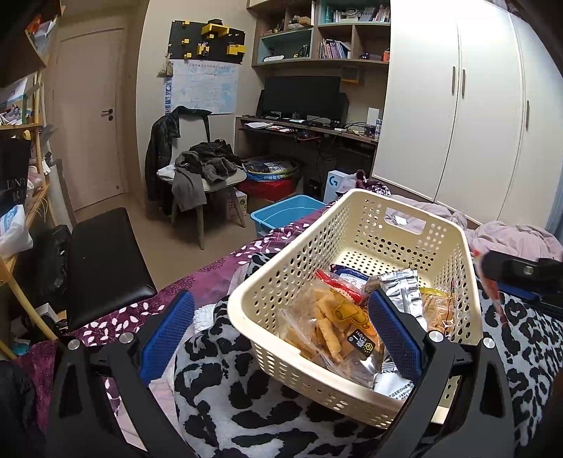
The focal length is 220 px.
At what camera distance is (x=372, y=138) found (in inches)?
50.54

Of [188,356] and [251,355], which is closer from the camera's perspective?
[251,355]

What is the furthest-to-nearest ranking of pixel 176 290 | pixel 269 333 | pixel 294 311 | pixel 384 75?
pixel 384 75
pixel 176 290
pixel 294 311
pixel 269 333

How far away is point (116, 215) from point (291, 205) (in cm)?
105.6

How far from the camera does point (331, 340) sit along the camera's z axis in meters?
0.136

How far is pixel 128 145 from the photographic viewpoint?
1615 mm

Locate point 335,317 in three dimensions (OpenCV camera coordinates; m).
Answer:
(0.040, 0.062, 0.142)

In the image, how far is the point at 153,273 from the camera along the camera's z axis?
1163 mm

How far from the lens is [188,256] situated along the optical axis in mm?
1326

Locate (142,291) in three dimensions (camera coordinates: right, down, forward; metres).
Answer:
(-0.363, 0.161, 0.474)

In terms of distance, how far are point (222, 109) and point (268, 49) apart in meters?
0.869

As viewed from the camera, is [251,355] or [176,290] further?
[176,290]

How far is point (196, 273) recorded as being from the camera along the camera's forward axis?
1.872 feet

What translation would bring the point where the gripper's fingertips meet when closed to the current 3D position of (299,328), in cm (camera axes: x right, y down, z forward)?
(1.5, 3.4, 1.3)

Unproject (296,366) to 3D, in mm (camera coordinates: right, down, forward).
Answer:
(9, 72, 99)

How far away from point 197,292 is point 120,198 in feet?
7.419

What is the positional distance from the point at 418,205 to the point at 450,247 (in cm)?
83.5

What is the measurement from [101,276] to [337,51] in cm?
203.4

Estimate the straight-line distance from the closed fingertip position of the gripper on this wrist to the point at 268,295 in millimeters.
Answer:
51

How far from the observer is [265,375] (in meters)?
0.180

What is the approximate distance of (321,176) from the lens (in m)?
1.877

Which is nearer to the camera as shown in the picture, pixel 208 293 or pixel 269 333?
pixel 269 333

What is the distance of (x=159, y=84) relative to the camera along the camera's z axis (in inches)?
49.95

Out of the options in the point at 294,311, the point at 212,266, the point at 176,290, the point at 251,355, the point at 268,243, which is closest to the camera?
the point at 294,311

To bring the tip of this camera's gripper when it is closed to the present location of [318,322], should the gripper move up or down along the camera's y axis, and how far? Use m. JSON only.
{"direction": "down", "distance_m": 0.030}

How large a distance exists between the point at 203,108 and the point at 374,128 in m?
1.473

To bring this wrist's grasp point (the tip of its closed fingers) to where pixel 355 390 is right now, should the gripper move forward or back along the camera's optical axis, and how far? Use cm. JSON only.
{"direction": "back", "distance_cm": 4.6}
